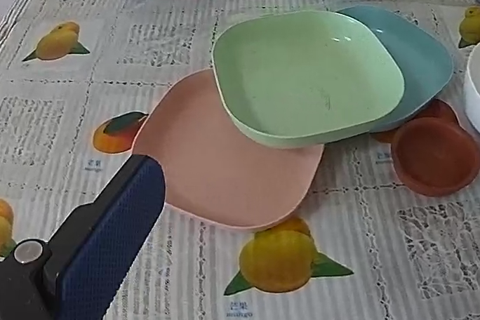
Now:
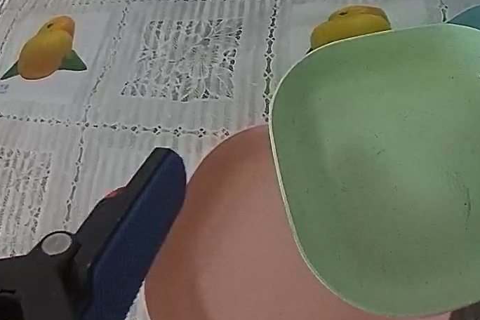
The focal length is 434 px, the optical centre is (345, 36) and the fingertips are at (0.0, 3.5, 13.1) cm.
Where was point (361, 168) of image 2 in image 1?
[266, 86]
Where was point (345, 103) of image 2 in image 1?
[256, 53]
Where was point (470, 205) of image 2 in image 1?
[330, 104]
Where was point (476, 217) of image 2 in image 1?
[333, 111]
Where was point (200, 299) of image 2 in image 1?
[167, 175]
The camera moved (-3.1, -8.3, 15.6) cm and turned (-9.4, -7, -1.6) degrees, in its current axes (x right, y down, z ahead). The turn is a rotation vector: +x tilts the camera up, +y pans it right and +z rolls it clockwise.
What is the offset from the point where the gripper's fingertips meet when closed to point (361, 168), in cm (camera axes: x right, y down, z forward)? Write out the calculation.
In image 1: (266, 86)
Lens distortion: small
Corrected for the turn = (266, 86) rotated by (9.4, 7, 1.6) degrees = (320, 13)
Parallax in y = 13 − 168 = -155 px
Pixels from centre = 13 − 36 = -23 px
Depth = (focal length × move down − pixels from centre × move ahead) ÷ parallax = (434 × (-8.3) − (-23) × 15.6) ÷ (-155) = (-3602.2 − (-358.8)) ÷ (-155) = -3243.4 ÷ (-155) = 20.9 cm
Right of the camera ≈ 0.8 cm
Down from the camera ≈ 6.6 cm
From the fingertips = (right, down, depth) − fingertips = (0.8, 6.6, 20.9) − (0.0, 3.5, 13.1) = (0.8, 3.1, 7.8) cm
If I closed now, would that point be between the fingertips? no
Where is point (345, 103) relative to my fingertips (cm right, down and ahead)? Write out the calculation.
In image 1: (256, 53)
Lens distortion: small
Corrected for the turn = (256, 53) rotated by (9.4, 7, 1.6) degrees = (310, -20)
Parallax in y = -20 − 103 = -123 px
Pixels from centre = -20 − 36 = -56 px
Depth = (focal length × move down − pixels from centre × move ahead) ÷ parallax = (434 × (-8.3) − (-56) × 15.6) ÷ (-123) = (-3602.2 − (-873.6)) ÷ (-123) = -2728.6 ÷ (-123) = 22.2 cm
Right of the camera = (x − centre x) × depth ÷ focal length = (345 − 345) × 22.2 ÷ 434 = 0.0 cm
Down from the camera = (y − centre y) × depth ÷ focal length = (103 − 36) × 22.2 ÷ 434 = 3.4 cm
From the fingertips = (right, down, depth) − fingertips = (0.0, 3.4, 22.2) − (0.0, 3.5, 13.1) = (0.0, -0.1, 9.1) cm
If I closed now, would that point be between the fingertips? no
